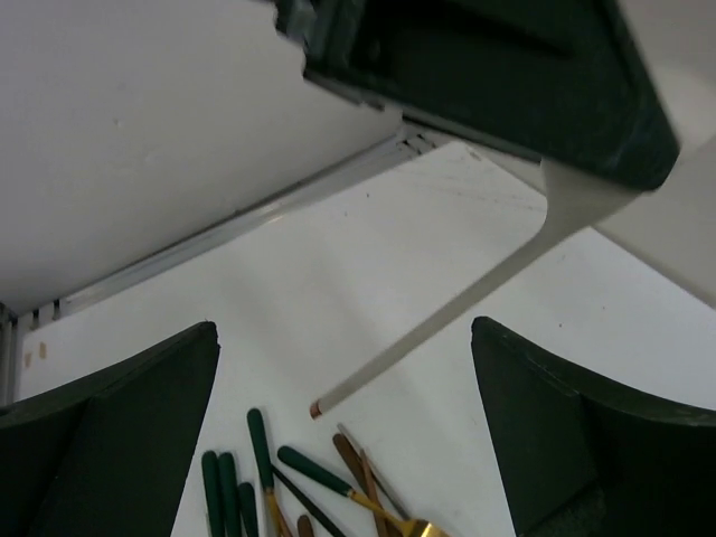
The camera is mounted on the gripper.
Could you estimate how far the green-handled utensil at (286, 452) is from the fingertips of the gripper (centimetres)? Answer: 30.2
